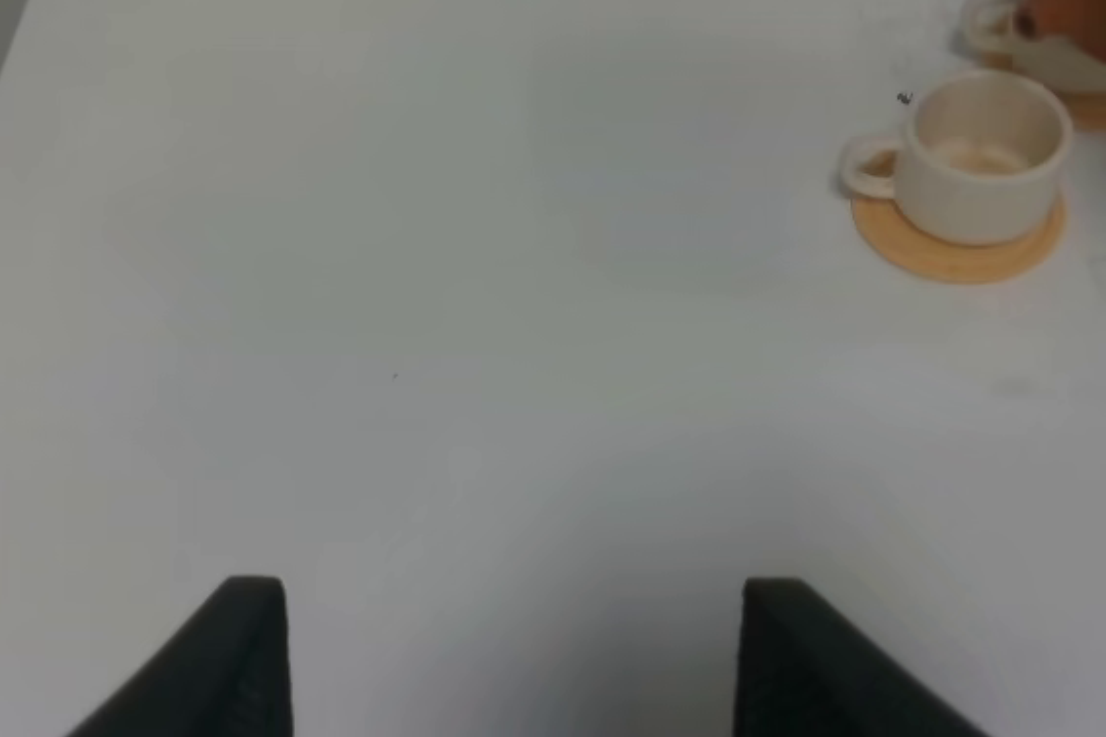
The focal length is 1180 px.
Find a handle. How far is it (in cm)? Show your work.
Location: (861, 149)
Endpoints: (869, 137), (869, 195)
Size in the image = 195 - 137 = 58 px
Physical size ≈ 2.0 cm
Distance = focal length * physical size / size in the image = 1180 * 2.0 / 58 = 40.7 cm
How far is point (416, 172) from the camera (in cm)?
45.8
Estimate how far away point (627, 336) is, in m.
0.40
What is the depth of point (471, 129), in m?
0.47
